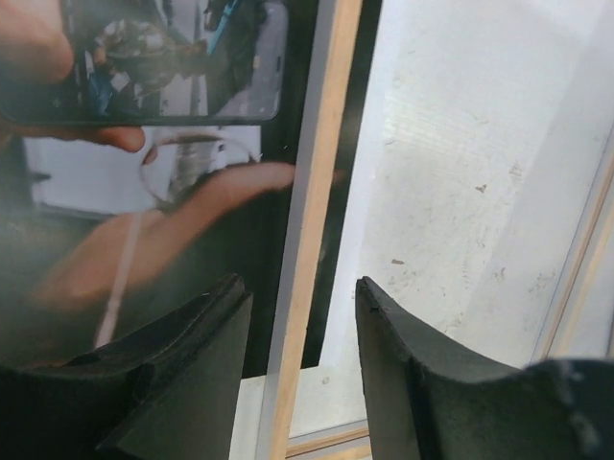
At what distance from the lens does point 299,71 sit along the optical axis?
9.46 inches

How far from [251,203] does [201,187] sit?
32mm

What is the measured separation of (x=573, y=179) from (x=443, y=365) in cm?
38.8

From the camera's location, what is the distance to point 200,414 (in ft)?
0.297

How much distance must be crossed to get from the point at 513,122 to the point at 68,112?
30.5cm

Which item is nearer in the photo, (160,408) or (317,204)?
(160,408)

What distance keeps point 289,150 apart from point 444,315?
21.4cm

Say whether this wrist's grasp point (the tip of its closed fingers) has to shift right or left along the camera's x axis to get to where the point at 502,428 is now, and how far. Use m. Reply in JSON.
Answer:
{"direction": "right", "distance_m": 0.021}

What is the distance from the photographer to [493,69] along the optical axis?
0.982 ft

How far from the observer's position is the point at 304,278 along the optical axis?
26.5cm

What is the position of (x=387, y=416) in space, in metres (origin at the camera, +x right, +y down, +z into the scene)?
(0.015, 0.036, 0.079)

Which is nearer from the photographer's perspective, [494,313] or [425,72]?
[425,72]

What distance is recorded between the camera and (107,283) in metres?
0.234

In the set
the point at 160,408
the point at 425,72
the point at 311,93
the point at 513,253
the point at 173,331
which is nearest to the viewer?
the point at 160,408

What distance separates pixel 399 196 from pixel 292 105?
0.349 ft

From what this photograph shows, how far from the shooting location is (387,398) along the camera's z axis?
79mm

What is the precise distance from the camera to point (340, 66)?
0.228m

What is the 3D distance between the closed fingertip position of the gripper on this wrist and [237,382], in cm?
4.0

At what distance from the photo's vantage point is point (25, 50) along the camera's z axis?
7.29 inches

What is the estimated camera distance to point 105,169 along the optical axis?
0.214m

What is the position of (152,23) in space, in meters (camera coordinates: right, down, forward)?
(-0.075, -0.100, 0.202)

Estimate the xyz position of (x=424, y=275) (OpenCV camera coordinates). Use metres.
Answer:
(0.096, 0.037, 0.338)

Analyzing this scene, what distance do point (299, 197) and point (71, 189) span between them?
123mm

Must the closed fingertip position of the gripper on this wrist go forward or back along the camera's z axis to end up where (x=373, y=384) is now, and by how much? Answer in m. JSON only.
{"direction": "back", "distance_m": 0.052}

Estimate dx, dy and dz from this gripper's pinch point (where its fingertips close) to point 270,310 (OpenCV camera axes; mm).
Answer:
(-22, 37, 137)

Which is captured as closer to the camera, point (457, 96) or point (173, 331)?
point (173, 331)

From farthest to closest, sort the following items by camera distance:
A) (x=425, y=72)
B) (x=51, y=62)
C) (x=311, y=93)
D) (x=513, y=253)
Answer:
(x=513, y=253), (x=425, y=72), (x=311, y=93), (x=51, y=62)
